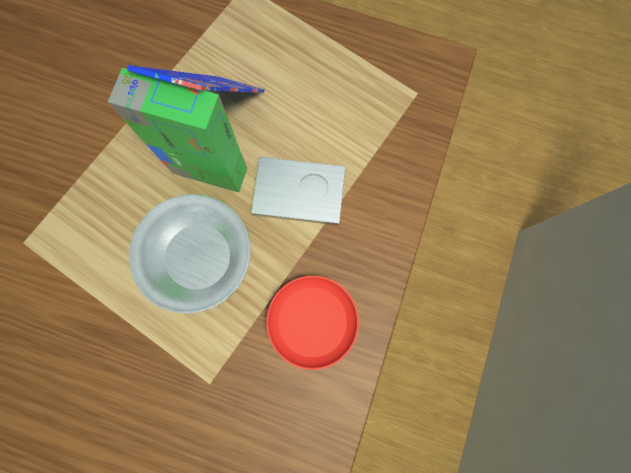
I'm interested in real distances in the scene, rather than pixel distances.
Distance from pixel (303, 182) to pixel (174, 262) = 173 mm
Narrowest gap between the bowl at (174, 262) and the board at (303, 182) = 20 mm
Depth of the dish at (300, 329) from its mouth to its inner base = 18 mm
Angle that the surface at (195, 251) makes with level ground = 0 degrees
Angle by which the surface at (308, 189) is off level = 0 degrees
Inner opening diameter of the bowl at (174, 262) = 125 mm
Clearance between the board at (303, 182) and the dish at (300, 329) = 65 mm
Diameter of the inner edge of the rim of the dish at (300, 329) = 94 mm
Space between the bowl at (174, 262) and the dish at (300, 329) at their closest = 38 mm
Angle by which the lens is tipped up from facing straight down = 12 degrees
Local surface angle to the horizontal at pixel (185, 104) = 0 degrees
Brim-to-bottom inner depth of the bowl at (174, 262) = 32 mm
